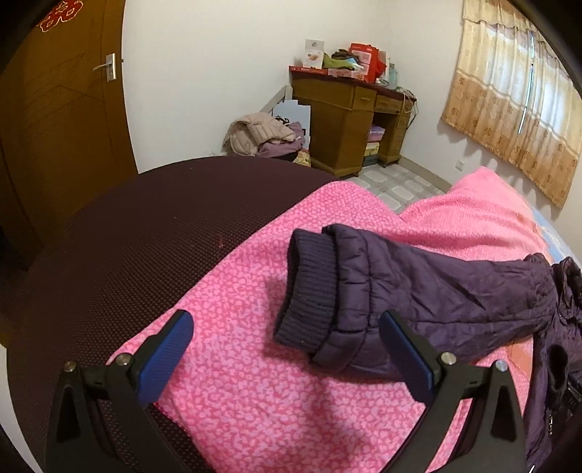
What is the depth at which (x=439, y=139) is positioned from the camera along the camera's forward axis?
137.4 cm

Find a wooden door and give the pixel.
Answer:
(62,109)

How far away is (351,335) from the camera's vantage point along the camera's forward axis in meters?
0.110

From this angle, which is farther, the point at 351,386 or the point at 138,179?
the point at 138,179

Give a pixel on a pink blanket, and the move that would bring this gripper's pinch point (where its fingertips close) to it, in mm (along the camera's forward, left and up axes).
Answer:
[255,364], offset (2, 19, -41)

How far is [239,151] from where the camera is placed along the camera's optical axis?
1.147 m

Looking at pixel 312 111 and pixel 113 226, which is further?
pixel 312 111

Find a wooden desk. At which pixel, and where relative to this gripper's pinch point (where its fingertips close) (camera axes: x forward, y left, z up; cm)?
[346,116], offset (90.4, -34.0, 76.0)

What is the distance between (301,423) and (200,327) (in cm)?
9.3

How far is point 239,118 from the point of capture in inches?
44.78

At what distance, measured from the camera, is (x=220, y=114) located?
3.456ft

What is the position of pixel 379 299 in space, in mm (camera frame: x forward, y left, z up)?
(121, -56, -30)

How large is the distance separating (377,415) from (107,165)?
1098 mm

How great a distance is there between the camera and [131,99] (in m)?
0.688

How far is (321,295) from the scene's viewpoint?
0.124m

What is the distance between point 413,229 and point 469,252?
106 mm

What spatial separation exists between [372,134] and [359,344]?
160.5 cm

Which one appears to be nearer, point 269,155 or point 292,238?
point 292,238

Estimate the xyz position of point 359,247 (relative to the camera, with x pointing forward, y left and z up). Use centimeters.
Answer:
(13.4, -4.7, 0.1)

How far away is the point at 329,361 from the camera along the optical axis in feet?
0.384
